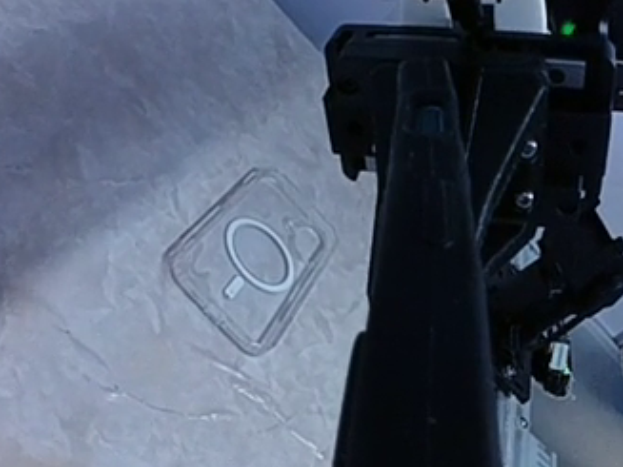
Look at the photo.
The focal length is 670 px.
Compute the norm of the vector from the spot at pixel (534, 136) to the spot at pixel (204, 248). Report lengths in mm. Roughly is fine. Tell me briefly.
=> roughly 247mm
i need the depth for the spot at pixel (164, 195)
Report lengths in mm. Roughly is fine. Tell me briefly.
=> 401mm.
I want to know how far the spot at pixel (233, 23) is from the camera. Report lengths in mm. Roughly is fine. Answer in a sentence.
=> The camera is 595mm from the spot at pixel (233, 23).
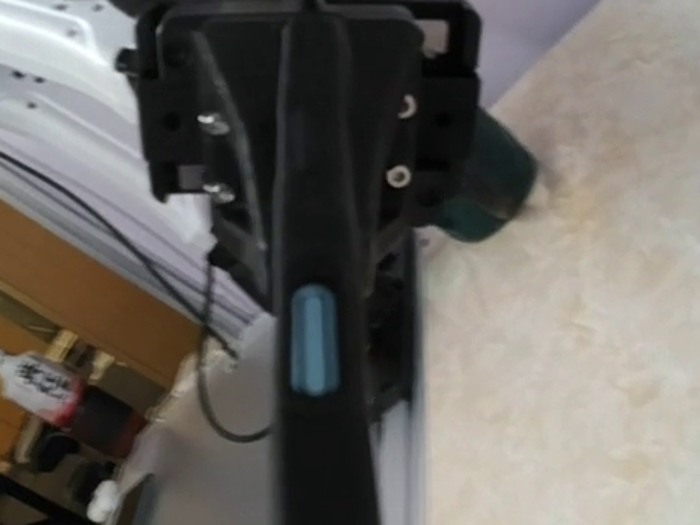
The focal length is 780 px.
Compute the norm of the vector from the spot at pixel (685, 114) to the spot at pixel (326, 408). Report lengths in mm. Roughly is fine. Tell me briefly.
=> roughly 407mm
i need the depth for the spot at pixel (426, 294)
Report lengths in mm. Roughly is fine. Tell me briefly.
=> 571mm.
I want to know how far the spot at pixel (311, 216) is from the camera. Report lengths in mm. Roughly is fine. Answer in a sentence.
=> The camera is 110mm from the spot at pixel (311, 216).
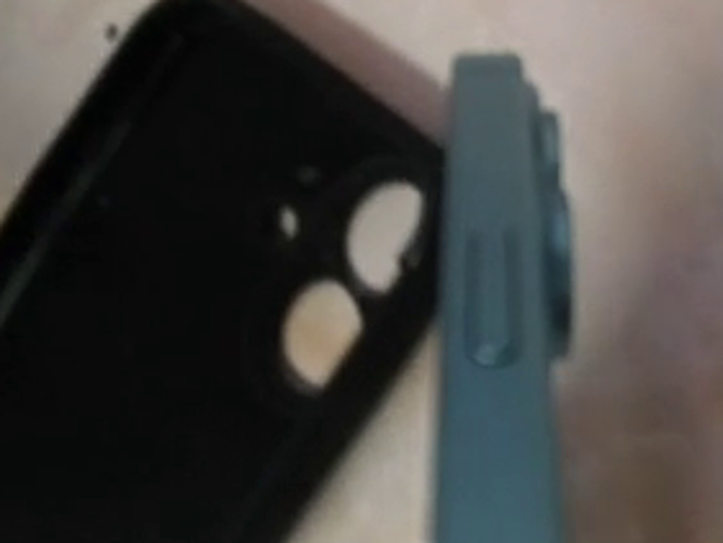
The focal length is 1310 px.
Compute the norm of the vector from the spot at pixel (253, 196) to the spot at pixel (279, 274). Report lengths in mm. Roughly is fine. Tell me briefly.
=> roughly 14mm
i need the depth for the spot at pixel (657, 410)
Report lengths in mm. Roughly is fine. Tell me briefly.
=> 162mm.
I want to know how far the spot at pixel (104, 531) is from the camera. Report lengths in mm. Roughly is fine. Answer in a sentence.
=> The camera is 207mm from the spot at pixel (104, 531).
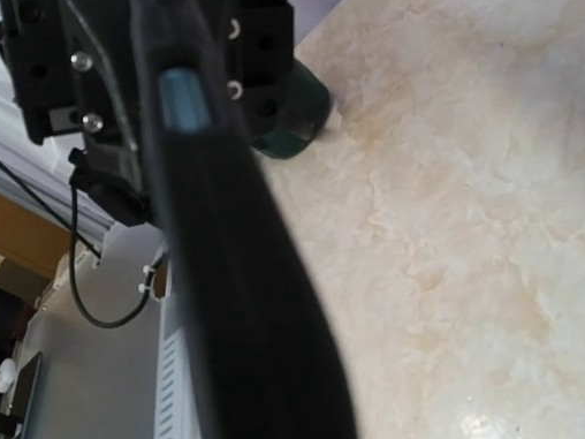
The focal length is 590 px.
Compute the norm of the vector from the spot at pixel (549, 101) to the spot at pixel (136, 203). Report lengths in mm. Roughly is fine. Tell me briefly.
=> roughly 326mm
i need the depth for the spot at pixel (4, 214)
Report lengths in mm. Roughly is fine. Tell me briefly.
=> 1570mm.
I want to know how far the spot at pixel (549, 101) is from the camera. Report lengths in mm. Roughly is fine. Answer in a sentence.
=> The camera is 322mm from the spot at pixel (549, 101).
